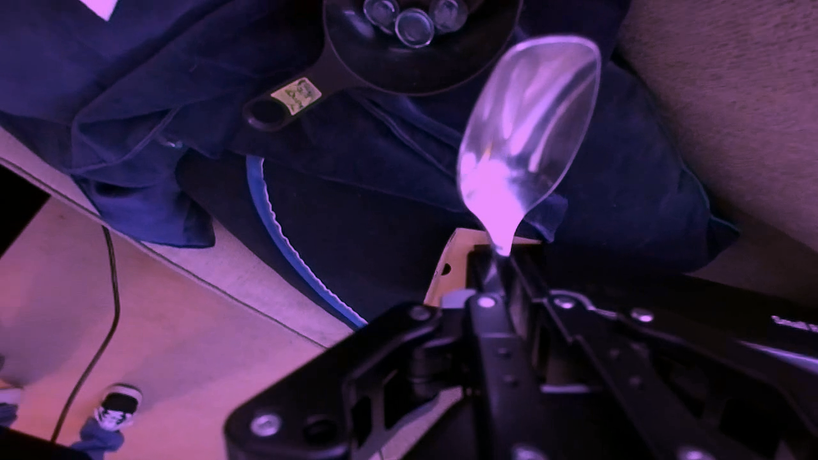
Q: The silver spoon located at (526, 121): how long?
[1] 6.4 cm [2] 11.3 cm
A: 1
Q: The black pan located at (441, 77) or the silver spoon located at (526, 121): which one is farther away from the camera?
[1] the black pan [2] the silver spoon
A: 1
